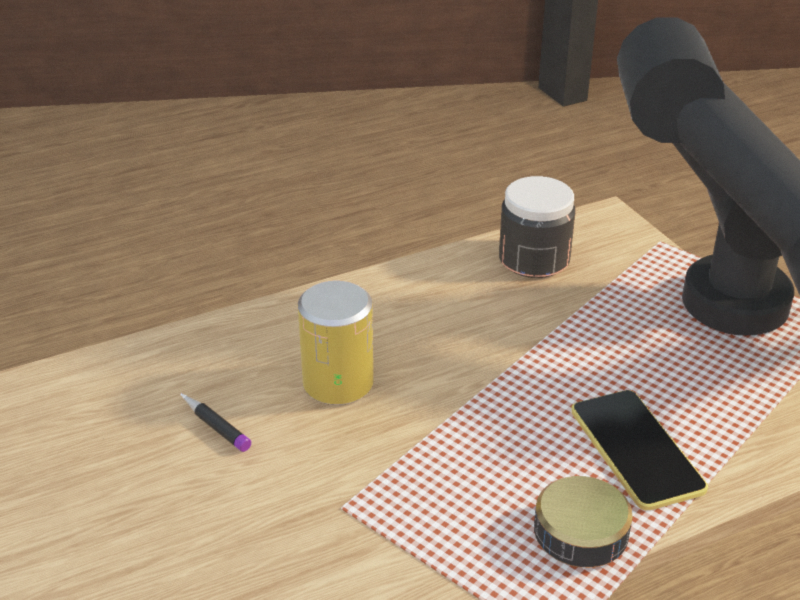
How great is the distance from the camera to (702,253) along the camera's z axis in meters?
3.013

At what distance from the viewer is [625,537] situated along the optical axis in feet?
3.297

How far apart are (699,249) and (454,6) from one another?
1175 millimetres

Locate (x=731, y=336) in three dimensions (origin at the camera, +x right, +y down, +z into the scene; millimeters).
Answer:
(365, 40, 1272)

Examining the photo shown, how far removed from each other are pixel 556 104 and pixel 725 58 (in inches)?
25.06

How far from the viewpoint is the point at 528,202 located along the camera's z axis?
4.331 ft

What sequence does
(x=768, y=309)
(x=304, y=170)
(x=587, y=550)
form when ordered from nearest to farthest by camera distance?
(x=587, y=550) < (x=768, y=309) < (x=304, y=170)

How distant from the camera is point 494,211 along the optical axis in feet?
10.425

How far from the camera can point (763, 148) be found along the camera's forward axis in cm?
109.6

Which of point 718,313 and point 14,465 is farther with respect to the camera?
point 718,313

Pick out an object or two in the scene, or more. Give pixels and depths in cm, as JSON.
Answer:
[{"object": "jar", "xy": [537, 227], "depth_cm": 131.5}, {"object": "marker", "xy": [219, 424], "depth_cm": 114.0}]

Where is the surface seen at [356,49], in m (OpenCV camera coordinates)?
(-0.139, -0.801, 3.688)

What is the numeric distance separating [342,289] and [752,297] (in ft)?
1.504

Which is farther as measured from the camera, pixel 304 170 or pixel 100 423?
pixel 304 170

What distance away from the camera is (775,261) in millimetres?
1253

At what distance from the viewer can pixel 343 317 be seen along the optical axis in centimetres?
112.1

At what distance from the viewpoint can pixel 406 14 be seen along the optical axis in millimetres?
3637

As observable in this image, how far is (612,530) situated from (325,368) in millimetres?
327
